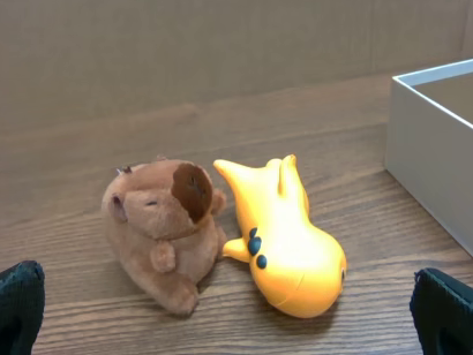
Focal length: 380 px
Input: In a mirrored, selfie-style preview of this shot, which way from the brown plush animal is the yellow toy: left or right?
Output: left
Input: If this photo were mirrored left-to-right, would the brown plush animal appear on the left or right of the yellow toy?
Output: right
